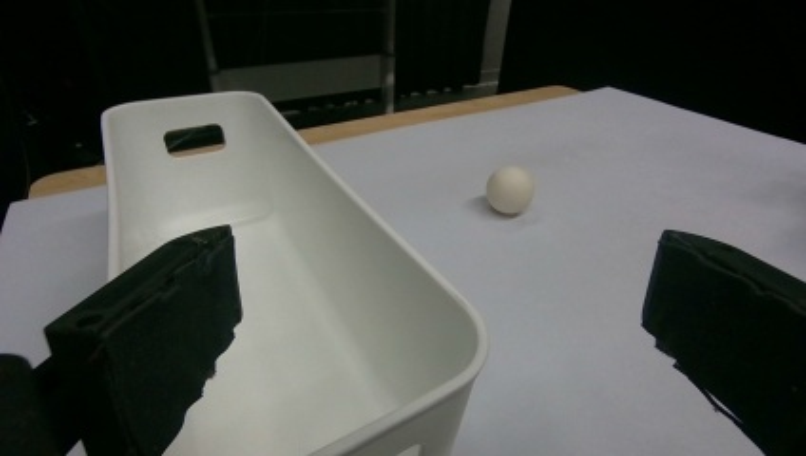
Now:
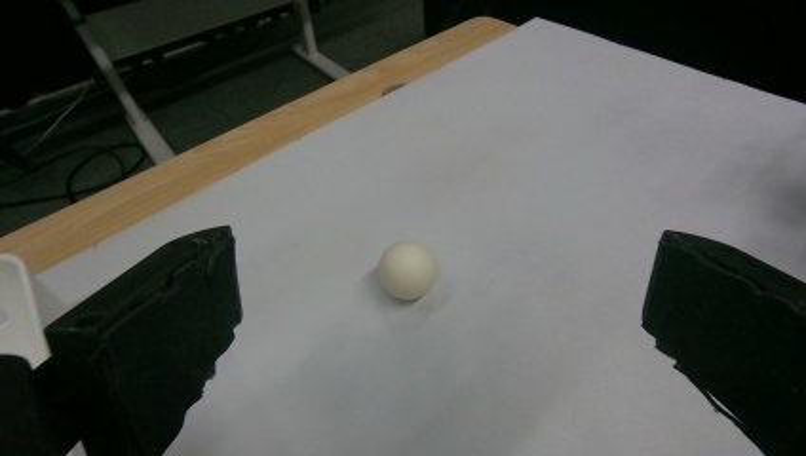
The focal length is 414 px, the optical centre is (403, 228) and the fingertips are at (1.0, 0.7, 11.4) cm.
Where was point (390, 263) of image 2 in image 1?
[499, 176]
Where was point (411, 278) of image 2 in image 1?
[514, 193]
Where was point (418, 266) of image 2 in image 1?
[521, 183]
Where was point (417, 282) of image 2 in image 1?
[518, 198]
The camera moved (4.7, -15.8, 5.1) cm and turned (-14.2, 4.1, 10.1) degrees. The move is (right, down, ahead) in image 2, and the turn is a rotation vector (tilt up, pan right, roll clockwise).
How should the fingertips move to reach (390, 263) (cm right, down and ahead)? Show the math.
Same point in image 1: (499, 176)
Lens distortion: small
With the camera's turn undone = (499, 176) rotated by (14.2, -4.1, -10.1) degrees = (453, 53)
Parallax in y = 53 - 263 = -210 px
Pixels from centre = 53 - 228 = -175 px
Depth = (focal length * move down - pixels from centre * move ahead) / parallax = (414 * (-15.8) - (-175) * 5.1) / (-210) = (-6541.2 - (-892.5)) / (-210) = -5648.7 / (-210) = 26.9 cm
Right of the camera = (x - centre x) * depth / focal length = (390 - 403) * 26.9 / 414 = -0.8 cm
Down from the camera = (y - centre y) * depth / focal length = (263 - 228) * 26.9 / 414 = 2.3 cm
Offset = (right, down, depth) - fingertips = (-0.8, 2.3, 26.9) - (1.0, 0.7, 11.4) = (-1.8, 1.6, 15.5) cm
Would the fingertips close on that exact spot? no
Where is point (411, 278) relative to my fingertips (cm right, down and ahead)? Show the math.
Same point in image 1: (514, 193)
Lens distortion: small
With the camera's turn undone = (514, 193) rotated by (14.2, -4.1, -10.1) degrees = (471, 70)
Parallax in y = 70 - 278 = -208 px
Pixels from centre = 70 - 228 = -158 px
Depth = (focal length * move down - pixels from centre * move ahead) / parallax = (414 * (-15.8) - (-158) * 5.1) / (-208) = (-6541.2 - (-805.8)) / (-208) = -5735.4 / (-208) = 27.6 cm
Right of the camera = (x - centre x) * depth / focal length = (411 - 403) * 27.6 / 414 = 0.5 cm
Down from the camera = (y - centre y) * depth / focal length = (278 - 228) * 27.6 / 414 = 3.3 cm
Offset = (right, down, depth) - fingertips = (0.5, 3.3, 27.6) - (1.0, 0.7, 11.4) = (-0.5, 2.6, 16.2) cm
Would the fingertips close on that exact spot? no
